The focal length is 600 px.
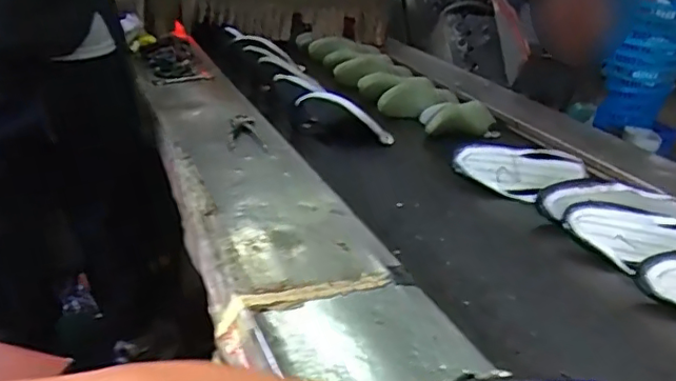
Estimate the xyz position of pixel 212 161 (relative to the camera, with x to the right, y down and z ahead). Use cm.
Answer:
(-23.8, -5.5, 114.3)

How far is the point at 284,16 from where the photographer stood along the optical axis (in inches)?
82.61

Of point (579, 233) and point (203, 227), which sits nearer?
point (203, 227)

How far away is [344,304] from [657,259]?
0.481m

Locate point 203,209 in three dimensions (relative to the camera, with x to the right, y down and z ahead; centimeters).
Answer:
(-20.7, 3.0, 93.3)

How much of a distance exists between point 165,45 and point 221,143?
0.601m

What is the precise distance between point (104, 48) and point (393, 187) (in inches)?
23.79

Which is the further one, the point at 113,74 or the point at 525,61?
the point at 525,61

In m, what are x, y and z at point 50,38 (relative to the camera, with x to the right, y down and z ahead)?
(-0.499, -0.264, 1.048)

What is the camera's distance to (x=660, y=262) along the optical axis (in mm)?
878

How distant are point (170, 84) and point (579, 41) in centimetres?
142.9

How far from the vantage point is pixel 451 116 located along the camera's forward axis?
1505 mm

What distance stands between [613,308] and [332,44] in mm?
1402

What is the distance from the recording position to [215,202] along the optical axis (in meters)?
0.958

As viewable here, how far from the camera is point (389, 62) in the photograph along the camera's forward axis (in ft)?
6.452

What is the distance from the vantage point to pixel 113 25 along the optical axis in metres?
1.119

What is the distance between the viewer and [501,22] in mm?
2228

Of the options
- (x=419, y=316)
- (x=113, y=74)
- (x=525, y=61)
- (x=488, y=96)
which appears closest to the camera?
(x=419, y=316)

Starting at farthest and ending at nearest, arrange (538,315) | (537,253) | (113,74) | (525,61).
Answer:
(525,61) > (113,74) > (537,253) > (538,315)

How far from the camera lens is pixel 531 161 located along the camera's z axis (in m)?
1.197

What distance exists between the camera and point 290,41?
2146mm

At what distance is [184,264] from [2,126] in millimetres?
764
